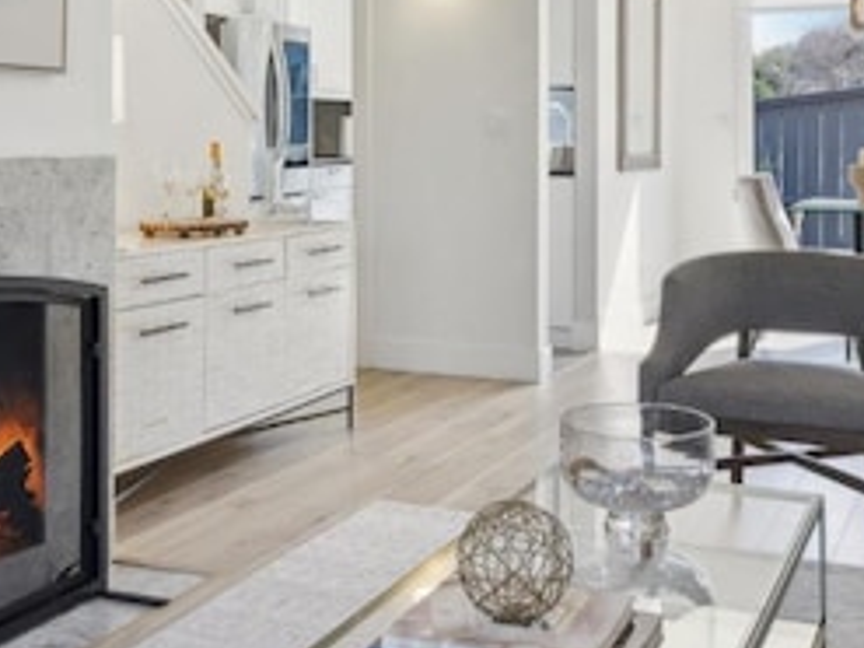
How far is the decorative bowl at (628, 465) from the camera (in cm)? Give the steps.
Edge pixels: (559, 459), (715, 460)
Physical size ~ 25.1 cm
Size in the image = sqrt((715 - 559)**2 + (460 - 459)**2) = 156 px
Focal length ~ 1260 px
Distance = focal length * physical size / size in the image = 1260 * 25.1 / 156 = 202.7 cm
